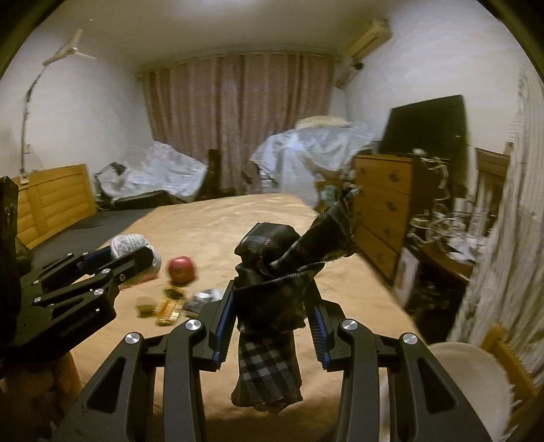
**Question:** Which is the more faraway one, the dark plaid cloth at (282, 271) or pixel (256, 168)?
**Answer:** pixel (256, 168)

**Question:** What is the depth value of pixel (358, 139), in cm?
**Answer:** The camera is 192.2 cm from pixel (358, 139).

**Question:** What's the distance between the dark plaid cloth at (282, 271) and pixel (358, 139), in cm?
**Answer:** Just about 226.0 cm.

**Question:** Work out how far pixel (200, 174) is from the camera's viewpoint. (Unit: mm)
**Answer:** Depth: 2294 mm.

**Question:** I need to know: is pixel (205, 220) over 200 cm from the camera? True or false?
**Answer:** False

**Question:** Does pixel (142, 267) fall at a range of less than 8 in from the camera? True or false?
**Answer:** True

